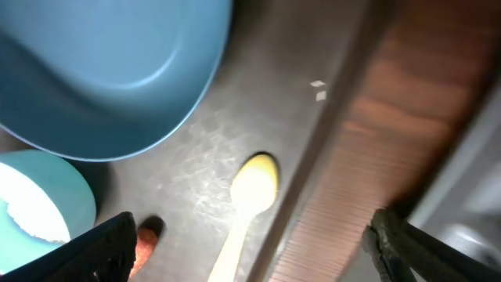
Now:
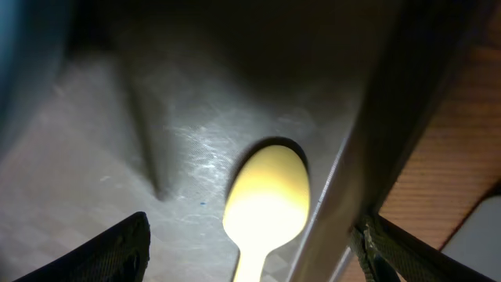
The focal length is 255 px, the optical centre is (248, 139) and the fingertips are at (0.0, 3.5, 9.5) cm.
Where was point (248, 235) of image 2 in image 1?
[243, 202]
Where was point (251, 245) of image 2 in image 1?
[244, 209]
